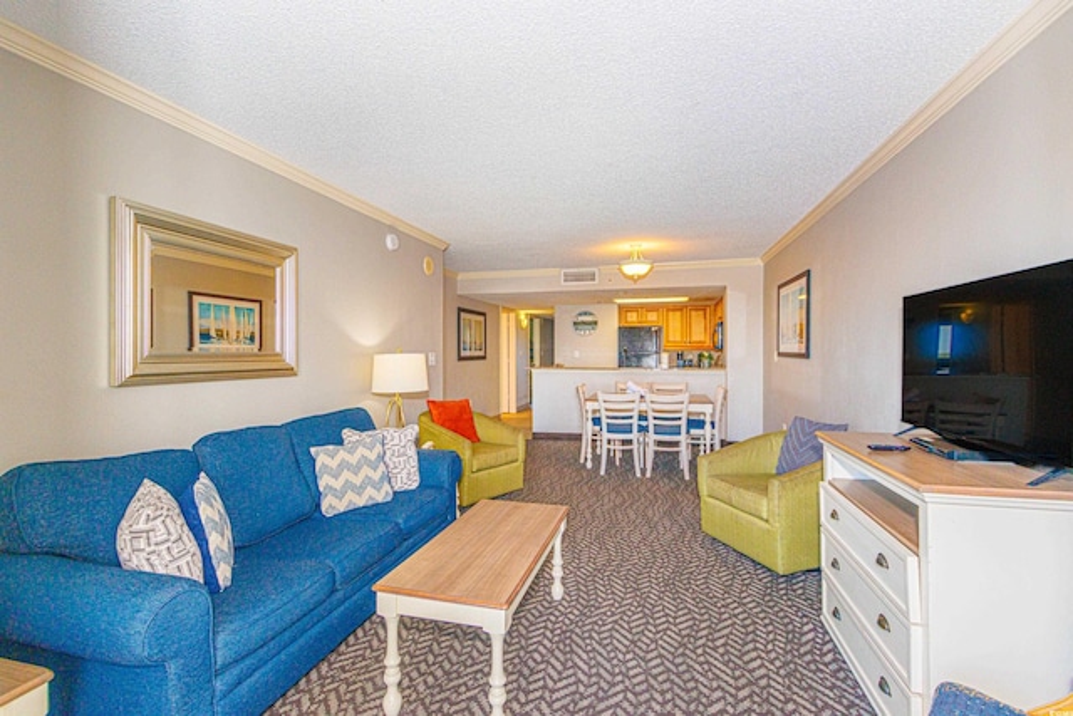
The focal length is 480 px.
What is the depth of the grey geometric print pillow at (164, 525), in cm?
153.6
